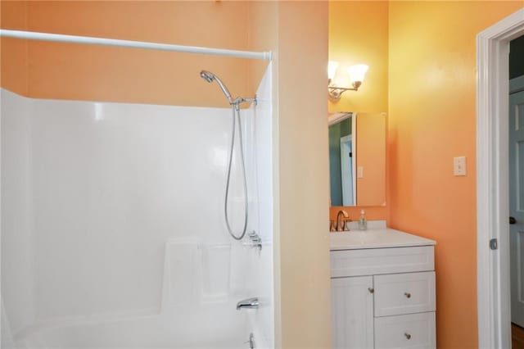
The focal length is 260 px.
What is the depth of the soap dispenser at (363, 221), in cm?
205.1
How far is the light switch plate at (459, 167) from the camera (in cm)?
155.3
